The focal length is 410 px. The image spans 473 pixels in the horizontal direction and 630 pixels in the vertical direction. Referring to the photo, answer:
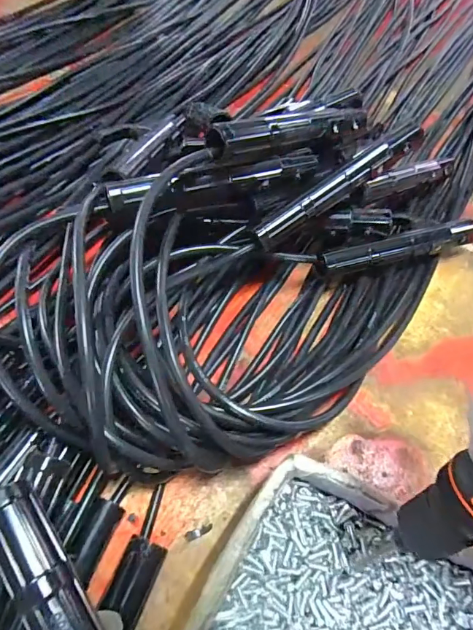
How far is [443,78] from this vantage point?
2.207 ft

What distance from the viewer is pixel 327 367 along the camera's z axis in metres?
0.374

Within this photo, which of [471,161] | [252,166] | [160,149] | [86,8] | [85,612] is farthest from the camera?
[86,8]

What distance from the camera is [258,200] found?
0.382m

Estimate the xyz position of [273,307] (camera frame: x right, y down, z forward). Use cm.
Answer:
(4.0, -0.8, 44.5)

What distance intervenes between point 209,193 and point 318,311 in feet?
0.559

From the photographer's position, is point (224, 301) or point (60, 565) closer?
point (60, 565)

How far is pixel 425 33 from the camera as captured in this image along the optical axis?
30.01 inches

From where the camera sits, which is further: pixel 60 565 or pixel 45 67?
pixel 45 67

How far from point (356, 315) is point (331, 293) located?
4.7 cm

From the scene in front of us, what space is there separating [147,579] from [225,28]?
0.850 m

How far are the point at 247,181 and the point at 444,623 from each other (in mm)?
363

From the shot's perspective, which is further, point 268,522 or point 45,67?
point 45,67

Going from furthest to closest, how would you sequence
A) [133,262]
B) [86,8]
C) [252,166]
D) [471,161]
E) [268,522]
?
[86,8] → [471,161] → [252,166] → [268,522] → [133,262]

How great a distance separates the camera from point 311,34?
747mm

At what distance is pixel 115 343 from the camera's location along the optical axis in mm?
311

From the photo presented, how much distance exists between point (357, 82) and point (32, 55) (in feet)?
1.862

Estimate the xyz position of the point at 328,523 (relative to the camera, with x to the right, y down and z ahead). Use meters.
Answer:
(0.068, 0.155, 0.305)

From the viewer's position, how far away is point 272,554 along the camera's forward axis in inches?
11.63

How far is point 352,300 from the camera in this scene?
1.424ft

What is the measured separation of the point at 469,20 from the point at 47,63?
80.0cm

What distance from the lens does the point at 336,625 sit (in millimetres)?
272

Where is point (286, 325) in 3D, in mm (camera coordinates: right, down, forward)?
(51, 11, 420)
